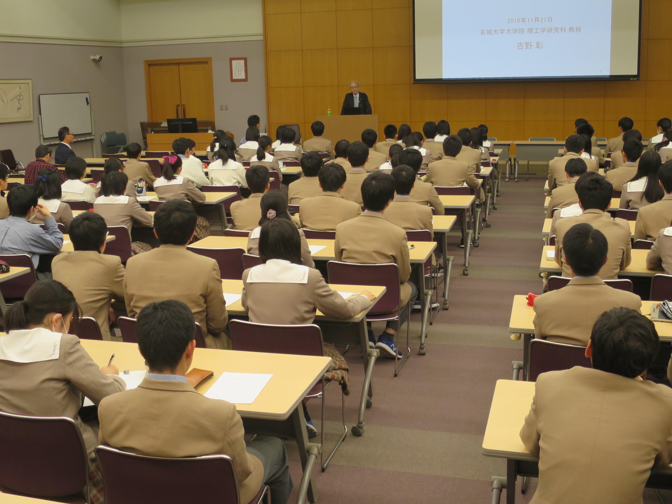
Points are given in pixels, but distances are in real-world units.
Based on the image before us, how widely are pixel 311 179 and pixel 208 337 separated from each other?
3219 mm

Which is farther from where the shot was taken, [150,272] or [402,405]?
[402,405]

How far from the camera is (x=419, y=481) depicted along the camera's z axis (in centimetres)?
312

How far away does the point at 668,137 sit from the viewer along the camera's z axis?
9079 mm

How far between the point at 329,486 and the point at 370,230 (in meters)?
1.60

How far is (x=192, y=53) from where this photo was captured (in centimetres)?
1402

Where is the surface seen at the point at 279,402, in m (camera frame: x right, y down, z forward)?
(-0.20, 0.52, 2.37)

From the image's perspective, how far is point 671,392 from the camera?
1889 mm

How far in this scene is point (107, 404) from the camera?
1997 mm

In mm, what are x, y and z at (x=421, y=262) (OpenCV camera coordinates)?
(544, 67, 4339)

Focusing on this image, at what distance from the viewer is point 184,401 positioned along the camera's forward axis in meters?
1.93

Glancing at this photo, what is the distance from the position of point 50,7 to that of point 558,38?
8955 millimetres

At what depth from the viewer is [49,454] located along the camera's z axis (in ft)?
6.99

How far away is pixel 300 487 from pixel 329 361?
0.49m

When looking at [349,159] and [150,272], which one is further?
[349,159]

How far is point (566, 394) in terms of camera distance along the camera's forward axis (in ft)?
6.19

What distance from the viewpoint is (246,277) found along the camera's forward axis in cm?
327

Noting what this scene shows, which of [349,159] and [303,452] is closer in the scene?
[303,452]

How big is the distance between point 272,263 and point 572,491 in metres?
1.73

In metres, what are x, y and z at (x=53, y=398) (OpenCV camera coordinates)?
(-0.94, 0.49, 2.27)

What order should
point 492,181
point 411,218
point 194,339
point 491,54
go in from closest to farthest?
point 194,339 < point 411,218 < point 492,181 < point 491,54

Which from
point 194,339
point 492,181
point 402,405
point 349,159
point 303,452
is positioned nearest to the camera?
point 194,339

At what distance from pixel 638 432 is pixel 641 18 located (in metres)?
11.3
